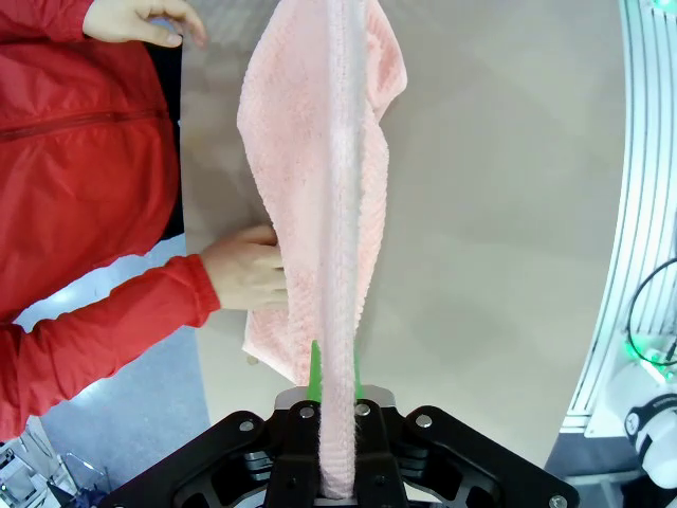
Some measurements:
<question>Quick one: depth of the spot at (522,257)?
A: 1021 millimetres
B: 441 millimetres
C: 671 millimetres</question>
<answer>B: 441 millimetres</answer>
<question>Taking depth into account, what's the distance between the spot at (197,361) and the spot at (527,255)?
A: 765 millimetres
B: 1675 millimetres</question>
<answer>B: 1675 millimetres</answer>
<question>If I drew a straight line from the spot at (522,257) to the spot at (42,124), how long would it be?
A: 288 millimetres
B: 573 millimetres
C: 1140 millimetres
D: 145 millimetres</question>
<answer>B: 573 millimetres</answer>
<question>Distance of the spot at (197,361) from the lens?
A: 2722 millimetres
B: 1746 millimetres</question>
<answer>B: 1746 millimetres</answer>
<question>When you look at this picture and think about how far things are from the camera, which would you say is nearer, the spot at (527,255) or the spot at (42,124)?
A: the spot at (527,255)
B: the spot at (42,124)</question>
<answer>B: the spot at (42,124)</answer>
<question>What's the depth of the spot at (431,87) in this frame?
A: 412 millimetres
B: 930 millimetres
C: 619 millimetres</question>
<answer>A: 412 millimetres</answer>
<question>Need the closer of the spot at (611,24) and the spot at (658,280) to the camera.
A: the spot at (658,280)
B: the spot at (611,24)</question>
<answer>B: the spot at (611,24)</answer>
